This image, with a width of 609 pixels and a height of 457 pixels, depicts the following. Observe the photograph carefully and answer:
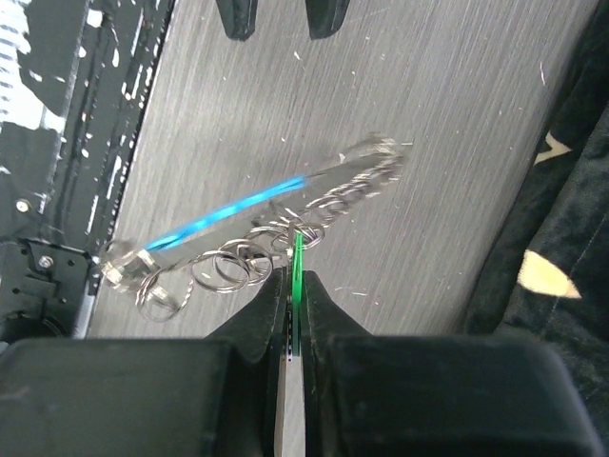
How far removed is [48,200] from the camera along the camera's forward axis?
0.340 meters

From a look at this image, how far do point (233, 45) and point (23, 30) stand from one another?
0.172 meters

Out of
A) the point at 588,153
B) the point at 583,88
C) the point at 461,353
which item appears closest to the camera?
the point at 461,353

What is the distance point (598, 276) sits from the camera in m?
0.304

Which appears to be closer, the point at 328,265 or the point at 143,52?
the point at 143,52

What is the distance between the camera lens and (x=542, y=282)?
332 mm

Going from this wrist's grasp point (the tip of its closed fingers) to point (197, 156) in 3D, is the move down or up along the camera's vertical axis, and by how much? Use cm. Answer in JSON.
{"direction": "up", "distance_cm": 9.1}

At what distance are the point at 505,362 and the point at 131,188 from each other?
1.216 feet

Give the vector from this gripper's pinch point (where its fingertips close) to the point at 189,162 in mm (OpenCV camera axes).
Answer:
(-103, -85, 209)

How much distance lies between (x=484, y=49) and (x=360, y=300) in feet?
0.976

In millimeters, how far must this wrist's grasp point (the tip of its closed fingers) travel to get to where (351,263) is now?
273

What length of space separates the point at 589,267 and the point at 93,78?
0.454 metres

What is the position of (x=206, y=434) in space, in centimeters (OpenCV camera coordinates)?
(-0.9, 2.0, 3.7)

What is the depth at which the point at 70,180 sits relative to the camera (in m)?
0.341

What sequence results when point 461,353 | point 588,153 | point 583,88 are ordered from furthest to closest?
point 583,88
point 588,153
point 461,353

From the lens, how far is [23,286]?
35.2cm

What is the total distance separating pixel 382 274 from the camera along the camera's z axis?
42.5 centimetres

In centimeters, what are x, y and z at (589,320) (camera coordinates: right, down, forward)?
(24.0, 7.2, 30.6)

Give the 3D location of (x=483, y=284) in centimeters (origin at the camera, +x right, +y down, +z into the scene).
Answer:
(20.4, 5.7, 41.1)

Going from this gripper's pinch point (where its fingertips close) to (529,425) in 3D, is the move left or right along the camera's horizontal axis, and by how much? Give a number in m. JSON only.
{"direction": "right", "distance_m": 0.021}

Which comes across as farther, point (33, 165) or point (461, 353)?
point (33, 165)

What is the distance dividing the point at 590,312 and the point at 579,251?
0.051m

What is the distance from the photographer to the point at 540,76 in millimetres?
403

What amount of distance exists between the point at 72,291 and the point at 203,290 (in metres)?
0.124

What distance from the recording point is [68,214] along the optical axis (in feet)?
1.140

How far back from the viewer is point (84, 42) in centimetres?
31.7

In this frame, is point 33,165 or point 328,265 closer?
point 33,165
